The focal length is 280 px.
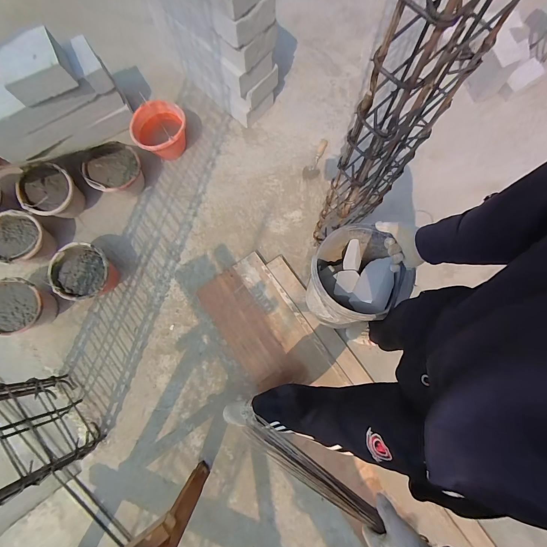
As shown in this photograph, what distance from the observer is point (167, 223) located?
1.344 metres

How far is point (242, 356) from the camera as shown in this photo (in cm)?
119.2

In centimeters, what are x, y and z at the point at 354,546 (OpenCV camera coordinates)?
(31.9, 107.8, 107.5)

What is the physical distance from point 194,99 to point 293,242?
2.895 ft

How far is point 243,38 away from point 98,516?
185.8 cm

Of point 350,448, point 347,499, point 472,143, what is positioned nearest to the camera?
point 347,499

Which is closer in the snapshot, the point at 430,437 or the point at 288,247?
the point at 430,437

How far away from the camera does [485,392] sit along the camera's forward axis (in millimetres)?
285

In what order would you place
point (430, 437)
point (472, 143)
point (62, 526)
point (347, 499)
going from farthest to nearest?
point (472, 143)
point (62, 526)
point (347, 499)
point (430, 437)

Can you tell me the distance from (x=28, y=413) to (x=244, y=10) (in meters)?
1.583

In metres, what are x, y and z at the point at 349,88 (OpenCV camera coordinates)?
(0.373, -0.911, 1.453)

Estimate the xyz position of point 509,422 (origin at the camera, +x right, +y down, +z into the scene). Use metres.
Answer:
(0.228, 0.144, 0.269)

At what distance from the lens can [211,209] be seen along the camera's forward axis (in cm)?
137.1

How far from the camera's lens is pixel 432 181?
53.02 inches

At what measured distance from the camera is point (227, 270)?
1.286 meters

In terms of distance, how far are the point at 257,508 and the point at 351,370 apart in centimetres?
65.8

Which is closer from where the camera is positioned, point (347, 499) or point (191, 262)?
point (347, 499)

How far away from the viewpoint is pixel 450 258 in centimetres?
51.6

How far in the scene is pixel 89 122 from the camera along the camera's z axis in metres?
1.369

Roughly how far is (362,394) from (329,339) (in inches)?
19.60

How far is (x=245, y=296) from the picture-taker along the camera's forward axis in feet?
4.019

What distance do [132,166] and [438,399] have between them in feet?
4.621

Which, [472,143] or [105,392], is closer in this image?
[105,392]
